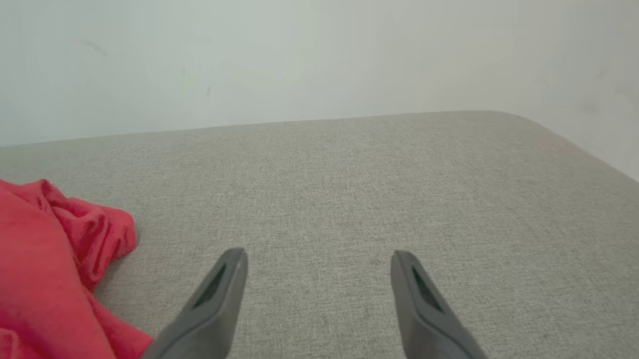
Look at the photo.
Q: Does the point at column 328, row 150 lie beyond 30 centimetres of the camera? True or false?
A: True.
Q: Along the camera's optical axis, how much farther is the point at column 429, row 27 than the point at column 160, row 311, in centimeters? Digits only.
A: 42.8
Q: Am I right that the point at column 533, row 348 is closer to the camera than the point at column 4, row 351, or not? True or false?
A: False.
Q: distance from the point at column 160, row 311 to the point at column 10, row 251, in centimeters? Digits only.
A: 7.3
